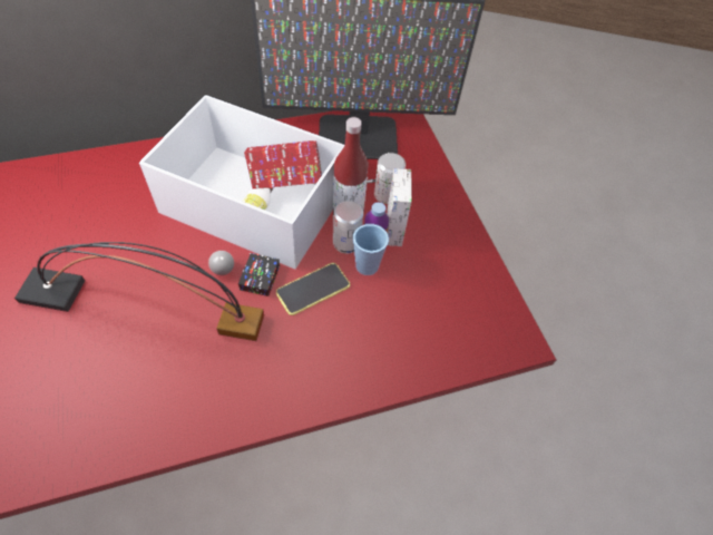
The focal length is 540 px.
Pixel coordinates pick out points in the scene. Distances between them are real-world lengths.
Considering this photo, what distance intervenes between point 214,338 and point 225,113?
568mm

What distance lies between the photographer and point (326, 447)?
183.1cm

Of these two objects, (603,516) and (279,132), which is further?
(603,516)

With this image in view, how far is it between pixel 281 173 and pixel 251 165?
7.3cm

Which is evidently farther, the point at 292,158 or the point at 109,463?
the point at 292,158

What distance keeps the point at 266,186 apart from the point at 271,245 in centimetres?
16.9

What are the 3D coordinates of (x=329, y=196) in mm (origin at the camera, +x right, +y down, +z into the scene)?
(-65, -170, 1293)

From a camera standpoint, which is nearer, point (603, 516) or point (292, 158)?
point (292, 158)

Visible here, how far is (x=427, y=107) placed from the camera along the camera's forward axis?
1428 millimetres

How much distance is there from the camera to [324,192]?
49.10 inches

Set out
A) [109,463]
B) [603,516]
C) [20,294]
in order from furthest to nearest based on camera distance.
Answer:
[603,516]
[20,294]
[109,463]

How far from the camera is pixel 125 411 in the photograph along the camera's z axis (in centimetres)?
105.2

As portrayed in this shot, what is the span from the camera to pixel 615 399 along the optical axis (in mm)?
1986

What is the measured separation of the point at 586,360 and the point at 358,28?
151.0 centimetres

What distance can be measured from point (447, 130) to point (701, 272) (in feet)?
4.346

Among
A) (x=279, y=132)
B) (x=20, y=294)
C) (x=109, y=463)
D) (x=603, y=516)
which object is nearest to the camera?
(x=109, y=463)

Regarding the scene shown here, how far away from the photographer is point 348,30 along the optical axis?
1244mm

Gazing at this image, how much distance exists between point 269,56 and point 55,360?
831 mm

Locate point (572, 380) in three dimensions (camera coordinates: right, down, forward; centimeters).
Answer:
(80.7, 42.3, 201.9)

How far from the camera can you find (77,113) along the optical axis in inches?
59.28

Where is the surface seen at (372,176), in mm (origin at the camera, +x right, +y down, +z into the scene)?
(43, -242, 1440)

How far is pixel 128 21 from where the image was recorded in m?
1.344

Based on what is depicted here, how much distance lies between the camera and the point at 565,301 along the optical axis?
2214mm
